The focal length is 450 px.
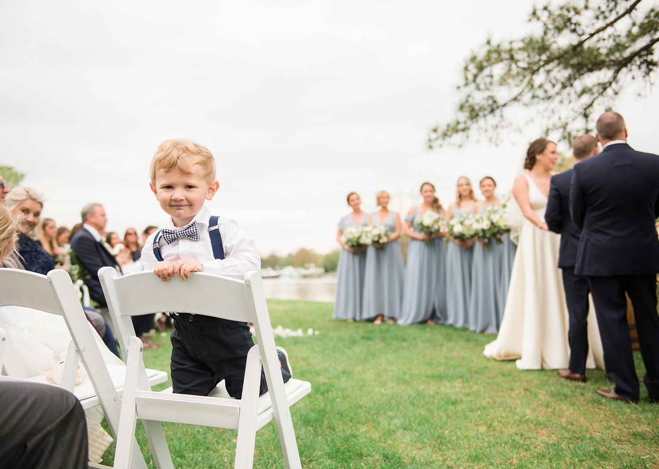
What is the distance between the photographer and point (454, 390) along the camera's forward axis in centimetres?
423

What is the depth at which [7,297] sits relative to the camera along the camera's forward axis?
6.74 ft

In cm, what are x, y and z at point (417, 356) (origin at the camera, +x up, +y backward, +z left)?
(-152, -567, -110)

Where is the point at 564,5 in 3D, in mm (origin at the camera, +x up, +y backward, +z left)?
(3217, -6375, -3291)

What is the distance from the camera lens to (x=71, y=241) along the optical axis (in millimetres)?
5949

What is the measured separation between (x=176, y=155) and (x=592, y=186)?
3.58m

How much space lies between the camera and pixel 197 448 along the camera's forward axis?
3115mm

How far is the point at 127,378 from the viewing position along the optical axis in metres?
1.92

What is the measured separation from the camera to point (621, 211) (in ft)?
12.8

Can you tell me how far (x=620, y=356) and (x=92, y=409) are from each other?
4.08 m

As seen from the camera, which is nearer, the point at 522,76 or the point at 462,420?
the point at 462,420

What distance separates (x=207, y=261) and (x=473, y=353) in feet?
15.4

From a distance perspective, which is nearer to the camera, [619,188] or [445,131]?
[619,188]

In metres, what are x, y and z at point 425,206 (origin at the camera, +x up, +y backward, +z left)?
(0.55, -8.92, -1.88)

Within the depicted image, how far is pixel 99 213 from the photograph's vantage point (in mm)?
5934

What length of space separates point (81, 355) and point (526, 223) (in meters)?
4.87

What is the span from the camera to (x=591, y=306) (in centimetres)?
546

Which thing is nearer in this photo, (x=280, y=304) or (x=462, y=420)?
(x=462, y=420)

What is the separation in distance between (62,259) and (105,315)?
5.86ft

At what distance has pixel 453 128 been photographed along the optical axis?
301 inches

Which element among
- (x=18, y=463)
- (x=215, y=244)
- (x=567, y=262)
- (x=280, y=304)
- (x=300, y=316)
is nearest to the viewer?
(x=18, y=463)

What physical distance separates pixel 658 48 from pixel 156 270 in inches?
283

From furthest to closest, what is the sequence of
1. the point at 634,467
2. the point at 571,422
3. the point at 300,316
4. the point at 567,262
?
the point at 300,316 → the point at 567,262 → the point at 571,422 → the point at 634,467
